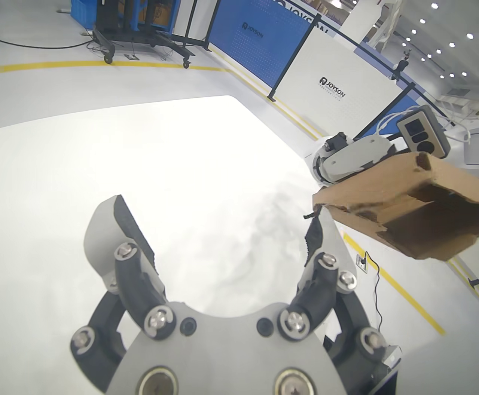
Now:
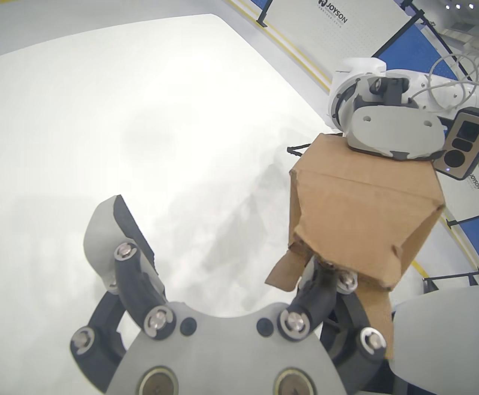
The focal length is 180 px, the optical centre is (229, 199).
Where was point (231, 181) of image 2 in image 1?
[238, 218]
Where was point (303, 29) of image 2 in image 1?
[307, 103]
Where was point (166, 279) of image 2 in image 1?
[178, 290]
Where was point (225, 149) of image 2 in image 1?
[235, 193]
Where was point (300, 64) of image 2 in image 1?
[304, 130]
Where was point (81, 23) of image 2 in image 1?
[126, 92]
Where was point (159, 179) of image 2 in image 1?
[181, 211]
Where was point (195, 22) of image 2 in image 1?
[218, 102]
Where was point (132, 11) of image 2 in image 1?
[168, 86]
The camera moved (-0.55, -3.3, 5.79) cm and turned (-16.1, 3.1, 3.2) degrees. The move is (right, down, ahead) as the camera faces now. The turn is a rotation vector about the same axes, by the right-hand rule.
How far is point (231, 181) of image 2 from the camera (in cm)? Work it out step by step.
In image 1: (238, 218)
Lens distortion: small
Without the rotation = (238, 218) rotated by (16.1, -3.1, -3.2) degrees = (228, 167)
Parallax in y = 167 - 181 = -14 px
Pixels from centre = 167 - 199 = -32 px
Depth = (focal length * move down - pixels from centre * move ahead) / parallax = (180 * (-3.3) - (-32) * 5.79) / (-14) = (-594 - (-185.28)) / (-14) = -408.72 / (-14) = 29.2 cm
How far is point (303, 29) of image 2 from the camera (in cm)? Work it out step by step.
In image 1: (307, 103)
Lens distortion: too large to triangulate
Estimated depth ≈ 215.8 cm
